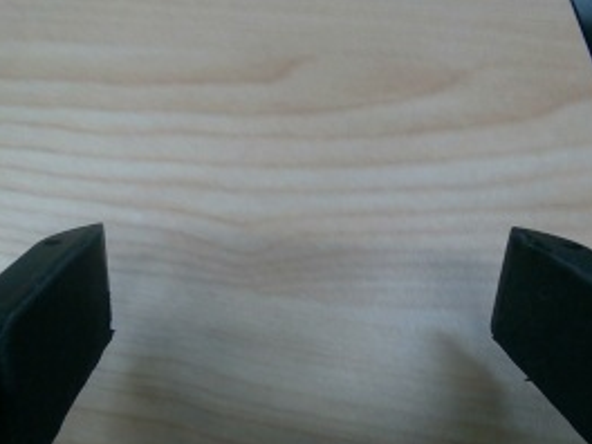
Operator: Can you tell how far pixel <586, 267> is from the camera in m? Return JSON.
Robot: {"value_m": 0.078}
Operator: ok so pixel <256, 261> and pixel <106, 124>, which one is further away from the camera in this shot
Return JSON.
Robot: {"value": "pixel <106, 124>"}
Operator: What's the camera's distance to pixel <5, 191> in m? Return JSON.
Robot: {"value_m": 0.127}
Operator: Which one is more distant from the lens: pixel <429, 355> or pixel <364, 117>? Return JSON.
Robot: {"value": "pixel <364, 117>"}
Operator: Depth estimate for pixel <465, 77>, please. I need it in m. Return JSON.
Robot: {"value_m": 0.159}
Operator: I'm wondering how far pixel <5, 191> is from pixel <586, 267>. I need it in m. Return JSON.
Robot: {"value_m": 0.134}
